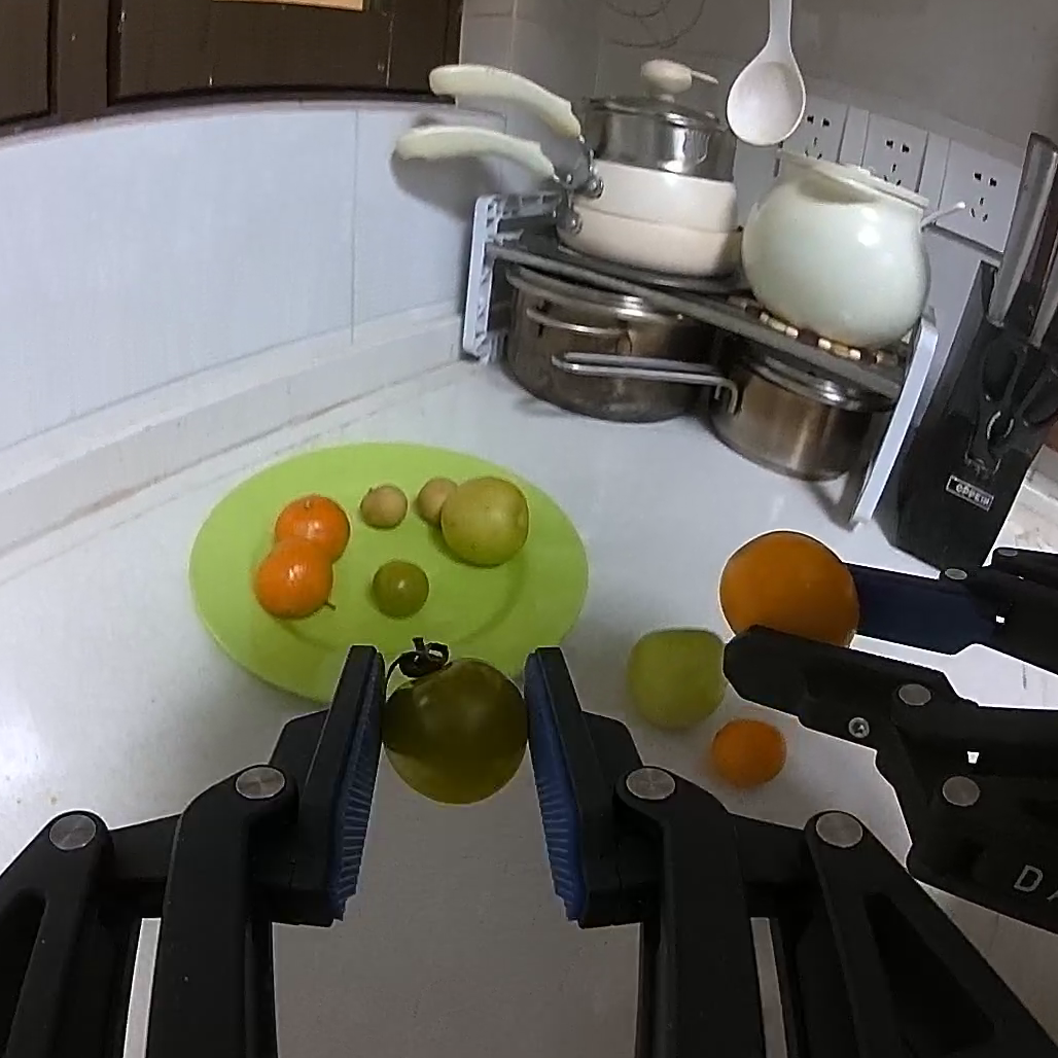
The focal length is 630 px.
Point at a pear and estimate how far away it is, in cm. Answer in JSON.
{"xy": [484, 522], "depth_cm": 33.7}
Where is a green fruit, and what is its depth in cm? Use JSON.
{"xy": [398, 589], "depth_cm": 31.1}
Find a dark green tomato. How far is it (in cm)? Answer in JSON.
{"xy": [455, 733], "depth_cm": 10.4}
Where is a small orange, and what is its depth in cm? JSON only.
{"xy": [746, 750], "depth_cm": 24.0}
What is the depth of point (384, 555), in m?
0.362
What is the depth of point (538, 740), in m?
0.099
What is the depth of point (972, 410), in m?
0.335
